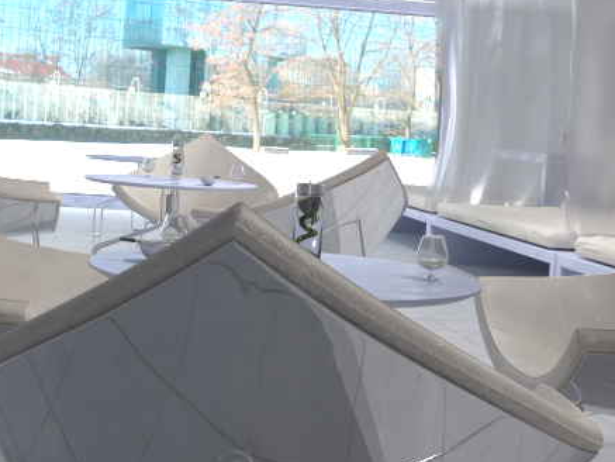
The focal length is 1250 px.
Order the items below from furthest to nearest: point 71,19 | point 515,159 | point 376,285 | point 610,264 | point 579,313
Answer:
point 71,19 > point 515,159 > point 610,264 > point 579,313 > point 376,285

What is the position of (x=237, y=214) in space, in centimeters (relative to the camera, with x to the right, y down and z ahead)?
(-7, -2, 124)

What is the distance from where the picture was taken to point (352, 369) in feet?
4.34

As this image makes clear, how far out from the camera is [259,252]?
1.25 meters

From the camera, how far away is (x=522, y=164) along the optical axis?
8350 millimetres

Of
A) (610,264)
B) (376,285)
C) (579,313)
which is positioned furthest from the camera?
(610,264)

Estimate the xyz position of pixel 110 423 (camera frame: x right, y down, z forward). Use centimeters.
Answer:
(-22, 21, 141)

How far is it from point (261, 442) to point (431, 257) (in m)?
1.28

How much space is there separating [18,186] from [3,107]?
20.2ft

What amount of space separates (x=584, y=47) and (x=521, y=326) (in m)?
3.07

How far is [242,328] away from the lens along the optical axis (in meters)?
1.29

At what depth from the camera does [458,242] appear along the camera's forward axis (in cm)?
823

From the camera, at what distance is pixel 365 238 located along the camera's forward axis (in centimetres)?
525

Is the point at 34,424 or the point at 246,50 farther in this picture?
the point at 246,50

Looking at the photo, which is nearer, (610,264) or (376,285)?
(376,285)

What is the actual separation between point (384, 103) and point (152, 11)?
255 cm

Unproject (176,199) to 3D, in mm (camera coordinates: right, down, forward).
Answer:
(-622, -151, 5910)

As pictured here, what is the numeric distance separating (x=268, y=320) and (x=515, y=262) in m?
7.17

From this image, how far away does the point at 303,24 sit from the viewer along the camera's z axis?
41.3 feet

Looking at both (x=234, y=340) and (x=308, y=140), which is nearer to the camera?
(x=234, y=340)

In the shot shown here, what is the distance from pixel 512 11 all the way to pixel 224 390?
283 inches

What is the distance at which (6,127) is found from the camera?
12.1 metres

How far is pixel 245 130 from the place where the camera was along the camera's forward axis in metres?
12.6
